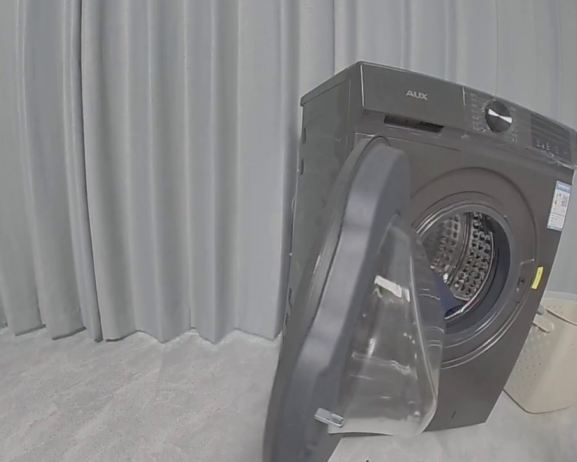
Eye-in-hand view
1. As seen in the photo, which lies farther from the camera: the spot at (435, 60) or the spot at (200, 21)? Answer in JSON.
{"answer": "spot at (435, 60)"}
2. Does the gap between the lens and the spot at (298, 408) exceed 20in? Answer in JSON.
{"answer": false}
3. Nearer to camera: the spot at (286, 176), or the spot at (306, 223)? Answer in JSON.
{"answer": "spot at (306, 223)"}
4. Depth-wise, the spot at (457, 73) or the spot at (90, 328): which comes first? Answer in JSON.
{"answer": "spot at (90, 328)"}
